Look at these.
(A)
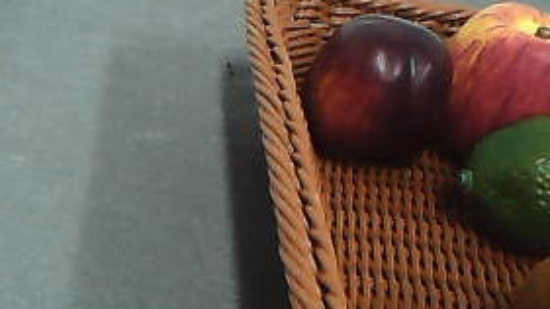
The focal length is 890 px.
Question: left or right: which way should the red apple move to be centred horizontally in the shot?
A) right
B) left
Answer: B

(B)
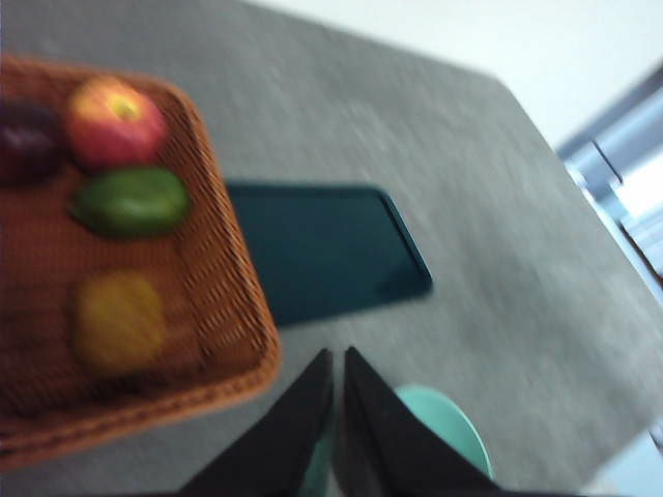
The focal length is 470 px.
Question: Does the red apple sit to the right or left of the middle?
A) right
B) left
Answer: B

